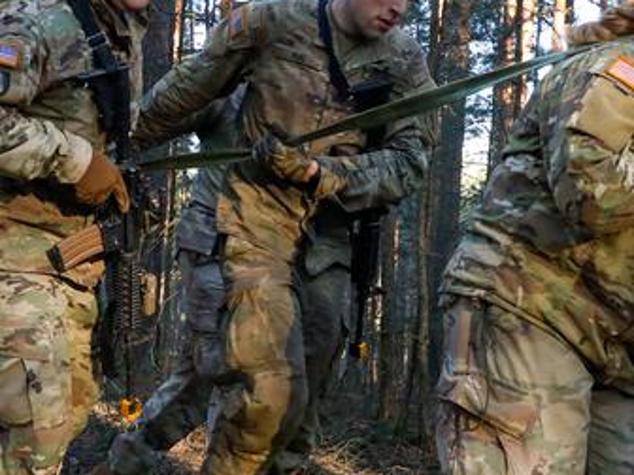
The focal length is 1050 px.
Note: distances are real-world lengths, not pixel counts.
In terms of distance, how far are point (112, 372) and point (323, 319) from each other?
3.17 feet

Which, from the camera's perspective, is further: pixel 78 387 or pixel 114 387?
pixel 114 387

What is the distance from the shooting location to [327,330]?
4545 mm

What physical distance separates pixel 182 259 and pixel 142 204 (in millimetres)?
397

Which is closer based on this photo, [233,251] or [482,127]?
[233,251]

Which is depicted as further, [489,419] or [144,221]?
[144,221]

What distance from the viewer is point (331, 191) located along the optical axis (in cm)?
432

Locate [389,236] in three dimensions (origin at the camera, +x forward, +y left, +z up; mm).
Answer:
(11893, -784, 9)

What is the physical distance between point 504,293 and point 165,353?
860cm

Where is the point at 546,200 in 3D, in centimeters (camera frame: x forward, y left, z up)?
(327, -68, 11)

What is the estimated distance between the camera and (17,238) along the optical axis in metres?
3.73

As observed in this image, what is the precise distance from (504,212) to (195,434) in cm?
500

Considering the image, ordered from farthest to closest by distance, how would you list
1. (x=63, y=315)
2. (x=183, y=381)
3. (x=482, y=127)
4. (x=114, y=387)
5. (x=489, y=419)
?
(x=482, y=127)
(x=114, y=387)
(x=183, y=381)
(x=63, y=315)
(x=489, y=419)

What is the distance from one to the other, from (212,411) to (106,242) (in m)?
0.85

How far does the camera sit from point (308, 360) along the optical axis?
456 centimetres

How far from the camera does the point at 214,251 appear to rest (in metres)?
4.33

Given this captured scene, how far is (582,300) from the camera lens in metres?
3.24

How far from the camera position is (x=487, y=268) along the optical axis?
3.28 metres

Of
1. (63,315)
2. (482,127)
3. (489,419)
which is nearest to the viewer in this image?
(489,419)

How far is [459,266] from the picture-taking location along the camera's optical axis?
3327 millimetres

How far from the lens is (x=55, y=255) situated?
3.77m

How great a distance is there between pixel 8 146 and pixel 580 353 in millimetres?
1956

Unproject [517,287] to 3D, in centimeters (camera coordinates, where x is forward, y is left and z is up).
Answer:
(324, -59, -15)
